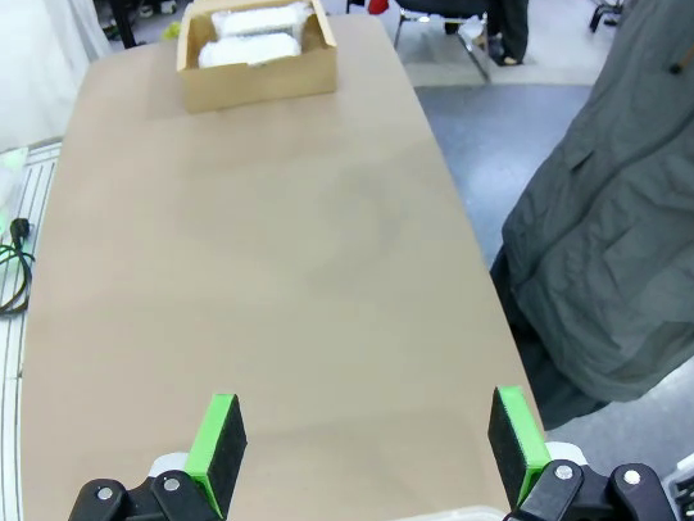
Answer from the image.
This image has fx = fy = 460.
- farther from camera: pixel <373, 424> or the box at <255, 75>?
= box at <255, 75>
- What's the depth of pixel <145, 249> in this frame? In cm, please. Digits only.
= 56.9
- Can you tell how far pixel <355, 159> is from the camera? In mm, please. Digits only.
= 651
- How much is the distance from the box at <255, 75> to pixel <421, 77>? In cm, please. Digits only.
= 168.6
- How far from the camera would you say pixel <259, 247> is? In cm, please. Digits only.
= 57.2
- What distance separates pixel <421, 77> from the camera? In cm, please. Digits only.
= 215.6
